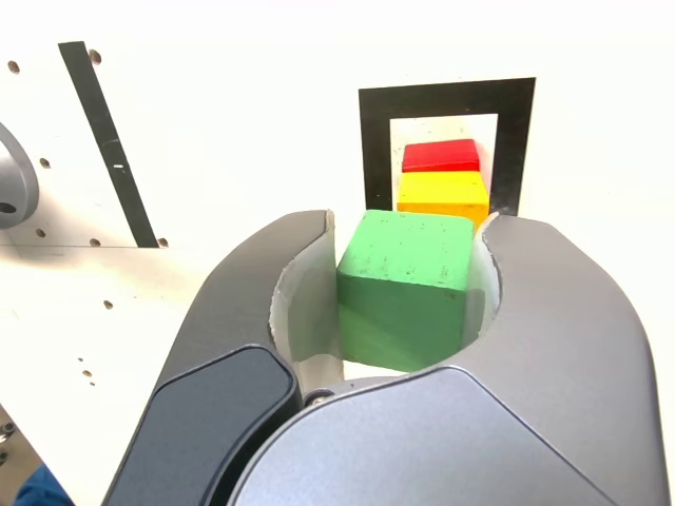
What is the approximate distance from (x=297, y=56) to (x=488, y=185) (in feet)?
0.46

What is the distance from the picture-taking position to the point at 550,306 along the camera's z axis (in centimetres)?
7.1

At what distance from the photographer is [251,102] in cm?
25.8

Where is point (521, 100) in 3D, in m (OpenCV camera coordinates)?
(0.105, -0.086, 0.229)

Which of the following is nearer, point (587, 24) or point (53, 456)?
point (587, 24)

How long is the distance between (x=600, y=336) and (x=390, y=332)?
0.06 metres

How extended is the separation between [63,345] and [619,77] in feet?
1.69

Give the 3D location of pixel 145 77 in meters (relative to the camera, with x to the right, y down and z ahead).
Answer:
(-0.122, -0.113, 0.262)

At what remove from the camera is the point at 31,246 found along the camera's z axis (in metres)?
0.36

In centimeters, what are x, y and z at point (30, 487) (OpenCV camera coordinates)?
(-66.9, 51.5, 89.9)

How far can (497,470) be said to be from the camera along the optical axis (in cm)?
5.0

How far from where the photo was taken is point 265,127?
265 millimetres

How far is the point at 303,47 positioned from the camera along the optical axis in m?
0.24

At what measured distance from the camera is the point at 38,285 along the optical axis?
0.38 m

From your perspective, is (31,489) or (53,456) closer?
(53,456)

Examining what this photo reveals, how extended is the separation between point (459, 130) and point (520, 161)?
42mm

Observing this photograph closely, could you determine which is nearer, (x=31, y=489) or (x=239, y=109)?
(x=239, y=109)

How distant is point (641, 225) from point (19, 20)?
0.41 metres

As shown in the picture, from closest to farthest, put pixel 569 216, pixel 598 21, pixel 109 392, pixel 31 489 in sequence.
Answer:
pixel 598 21, pixel 569 216, pixel 109 392, pixel 31 489

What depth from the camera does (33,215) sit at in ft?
1.11

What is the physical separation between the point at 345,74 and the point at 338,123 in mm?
29

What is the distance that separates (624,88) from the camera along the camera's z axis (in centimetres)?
21.7

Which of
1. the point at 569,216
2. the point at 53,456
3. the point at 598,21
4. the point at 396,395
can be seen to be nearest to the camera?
the point at 396,395
